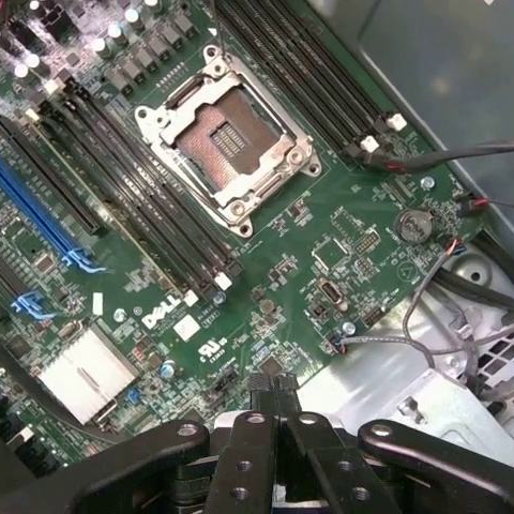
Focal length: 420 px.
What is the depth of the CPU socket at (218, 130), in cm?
25.3
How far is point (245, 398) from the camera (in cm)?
26.1
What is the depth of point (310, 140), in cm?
25.3
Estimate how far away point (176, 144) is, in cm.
25.4
